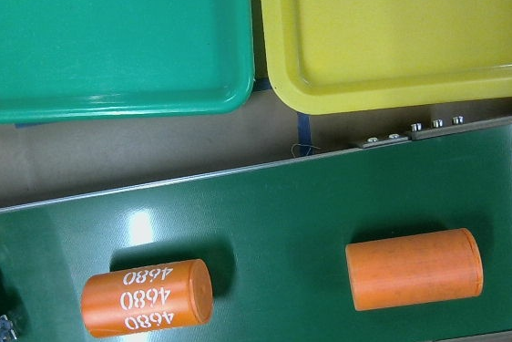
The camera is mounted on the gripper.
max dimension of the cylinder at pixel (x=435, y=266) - 0.084 m
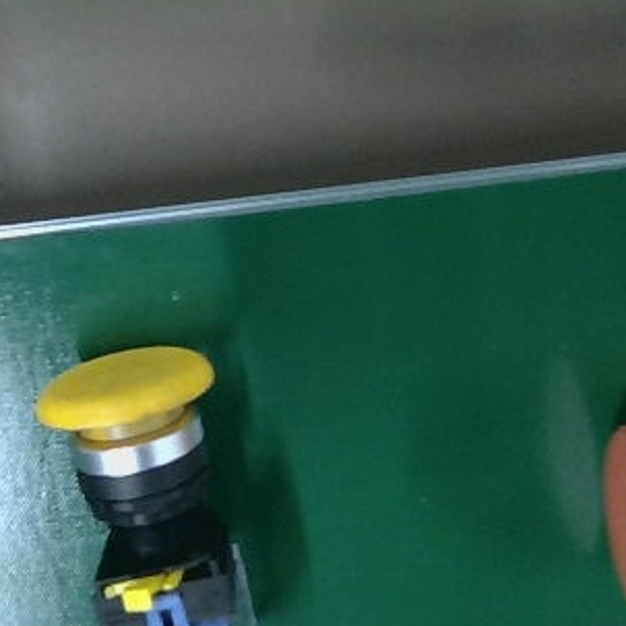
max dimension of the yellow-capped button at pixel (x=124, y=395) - 0.039 m
